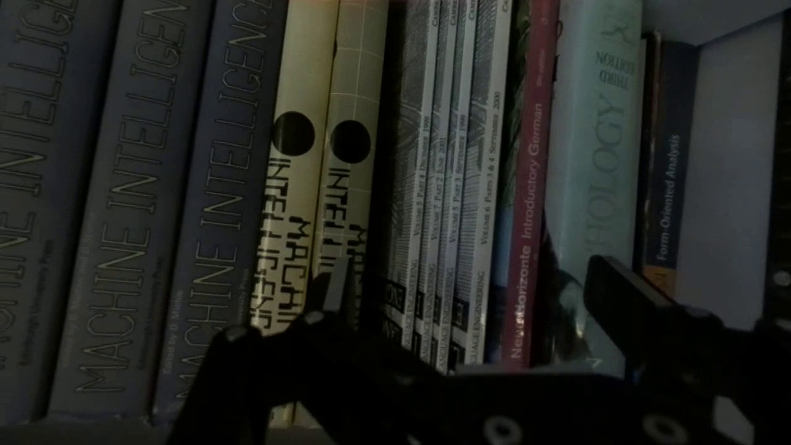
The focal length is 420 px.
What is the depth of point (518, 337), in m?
0.201
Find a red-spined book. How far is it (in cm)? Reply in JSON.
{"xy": [531, 161], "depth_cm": 20.5}
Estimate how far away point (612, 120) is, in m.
0.205
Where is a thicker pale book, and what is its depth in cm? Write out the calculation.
Pixel: (311, 20)
Endpoints: (269, 163), (320, 169)
Span in the image = sqrt((320 - 269)^2 + (169 - 163)^2) = 51 px
Real span: about 2.7 cm
Distance from the camera = focal length * real span / span in the image = 420 * 2.7 / 51 = 22.2 cm
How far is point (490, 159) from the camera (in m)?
0.198
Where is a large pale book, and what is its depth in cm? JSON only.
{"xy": [594, 130], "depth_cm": 20.3}
